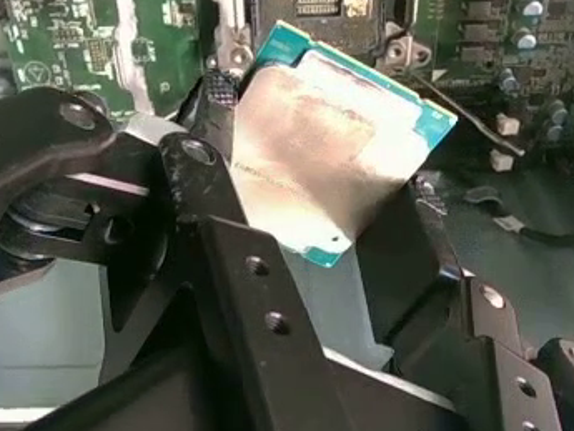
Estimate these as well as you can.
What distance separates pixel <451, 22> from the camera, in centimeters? 29.2 centimeters.
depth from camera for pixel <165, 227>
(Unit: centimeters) 10.1 centimeters.
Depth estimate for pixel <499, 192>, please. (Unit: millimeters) 327 millimeters.
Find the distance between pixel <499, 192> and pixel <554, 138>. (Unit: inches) 1.4 inches.
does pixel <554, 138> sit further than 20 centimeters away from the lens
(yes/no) Yes.
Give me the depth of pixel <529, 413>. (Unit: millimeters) 90 millimeters.
